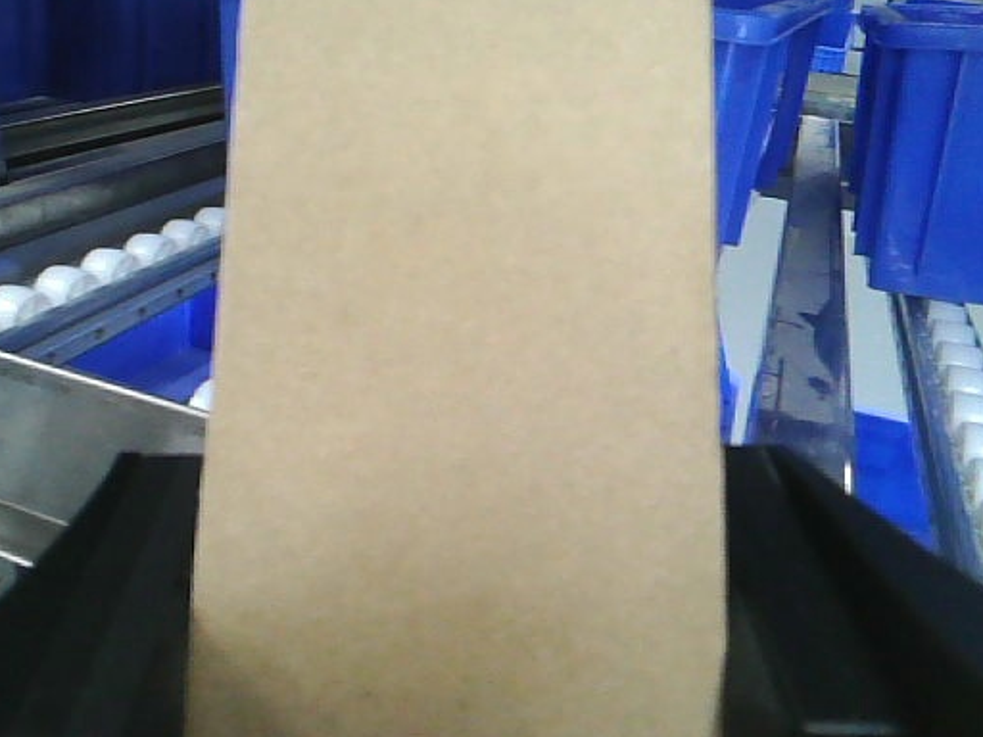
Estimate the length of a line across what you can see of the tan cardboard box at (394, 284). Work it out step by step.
Actual size ≈ 4.6 cm
Edges: (221, 284), (715, 284)
Size in the image = 715 - 221 = 494 px
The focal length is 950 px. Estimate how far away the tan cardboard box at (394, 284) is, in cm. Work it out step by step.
Depth = focal length · actual size / size in the image = 950 · 4.6 / 494 = 8.8 cm
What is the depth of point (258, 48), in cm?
9.1
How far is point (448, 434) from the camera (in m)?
0.087
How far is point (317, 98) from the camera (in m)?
0.091
